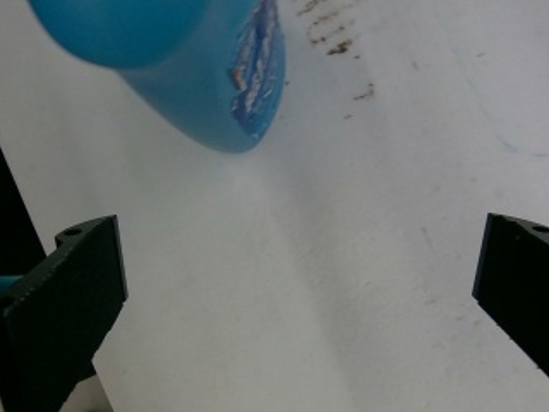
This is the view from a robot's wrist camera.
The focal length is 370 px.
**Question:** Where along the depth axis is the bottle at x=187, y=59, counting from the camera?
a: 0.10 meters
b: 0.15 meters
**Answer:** a

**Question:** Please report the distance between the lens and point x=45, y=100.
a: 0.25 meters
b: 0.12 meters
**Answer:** a

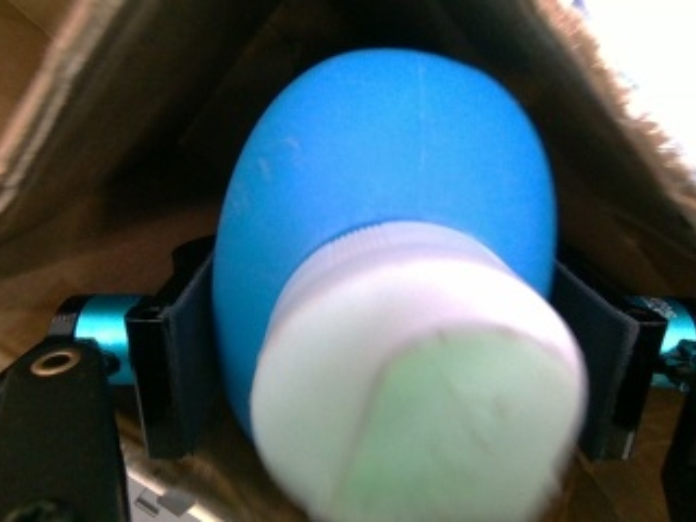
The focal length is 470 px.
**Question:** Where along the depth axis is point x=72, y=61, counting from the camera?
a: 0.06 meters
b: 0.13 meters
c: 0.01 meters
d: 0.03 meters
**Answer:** a

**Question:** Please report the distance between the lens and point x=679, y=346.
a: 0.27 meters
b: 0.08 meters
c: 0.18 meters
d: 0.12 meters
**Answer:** b

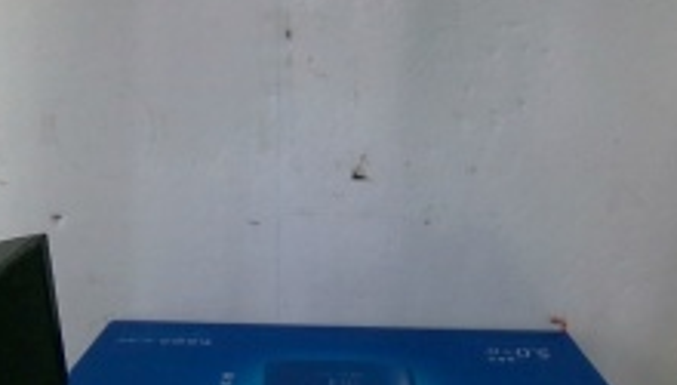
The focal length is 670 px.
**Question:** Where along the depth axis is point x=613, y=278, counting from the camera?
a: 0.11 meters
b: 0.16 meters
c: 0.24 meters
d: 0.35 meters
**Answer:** d

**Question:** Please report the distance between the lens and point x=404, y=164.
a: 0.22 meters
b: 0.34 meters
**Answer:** b

